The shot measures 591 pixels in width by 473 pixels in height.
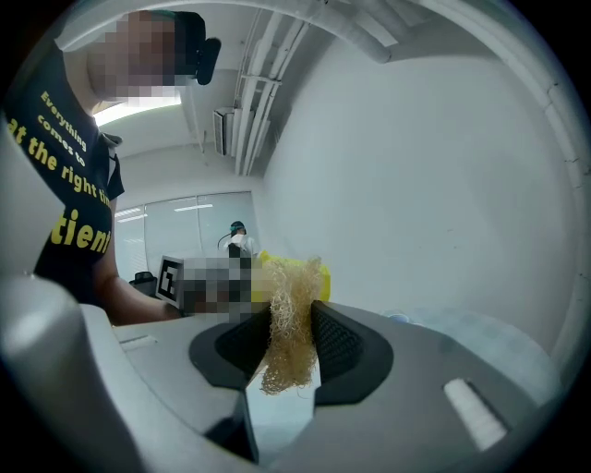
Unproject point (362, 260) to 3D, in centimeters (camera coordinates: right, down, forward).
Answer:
(46.8, 19.6, 89.4)

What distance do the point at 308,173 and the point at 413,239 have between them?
1081mm

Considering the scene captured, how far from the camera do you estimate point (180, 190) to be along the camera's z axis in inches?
88.67

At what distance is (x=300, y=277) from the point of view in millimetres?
102

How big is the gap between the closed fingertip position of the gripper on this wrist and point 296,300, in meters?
0.01

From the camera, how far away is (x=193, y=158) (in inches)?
93.26

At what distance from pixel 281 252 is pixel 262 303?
2.36 m

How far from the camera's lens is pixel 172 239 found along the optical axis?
213.3 cm

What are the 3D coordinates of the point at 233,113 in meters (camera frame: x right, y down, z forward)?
(-0.846, -1.649, 1.475)

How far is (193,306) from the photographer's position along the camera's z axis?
15.0 centimetres

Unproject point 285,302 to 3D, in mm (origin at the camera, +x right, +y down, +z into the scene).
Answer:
(-6, 52, 97)

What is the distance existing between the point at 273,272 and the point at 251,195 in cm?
305.1

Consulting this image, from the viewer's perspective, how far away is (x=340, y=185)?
38.72 inches

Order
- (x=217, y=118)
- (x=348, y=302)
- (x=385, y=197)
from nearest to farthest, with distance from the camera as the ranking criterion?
(x=385, y=197) → (x=348, y=302) → (x=217, y=118)

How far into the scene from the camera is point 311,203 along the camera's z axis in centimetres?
136.7

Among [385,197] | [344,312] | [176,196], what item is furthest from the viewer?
[176,196]

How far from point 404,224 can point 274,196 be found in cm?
204.3

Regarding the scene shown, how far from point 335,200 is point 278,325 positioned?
107.1cm

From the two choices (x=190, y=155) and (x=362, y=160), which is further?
(x=190, y=155)

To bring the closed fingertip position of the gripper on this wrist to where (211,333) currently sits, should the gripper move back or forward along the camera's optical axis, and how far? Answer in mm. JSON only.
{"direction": "back", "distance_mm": 52}

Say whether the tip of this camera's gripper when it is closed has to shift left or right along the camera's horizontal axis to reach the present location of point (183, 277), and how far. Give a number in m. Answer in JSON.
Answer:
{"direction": "left", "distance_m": 0.148}

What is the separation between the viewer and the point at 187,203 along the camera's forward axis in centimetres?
231.2

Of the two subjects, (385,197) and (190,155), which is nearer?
(385,197)

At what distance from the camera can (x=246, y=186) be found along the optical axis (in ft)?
9.35

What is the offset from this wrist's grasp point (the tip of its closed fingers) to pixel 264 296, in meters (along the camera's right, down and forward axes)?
(-0.016, -0.005, -0.007)

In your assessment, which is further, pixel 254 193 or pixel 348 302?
pixel 254 193

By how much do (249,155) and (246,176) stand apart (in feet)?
2.27
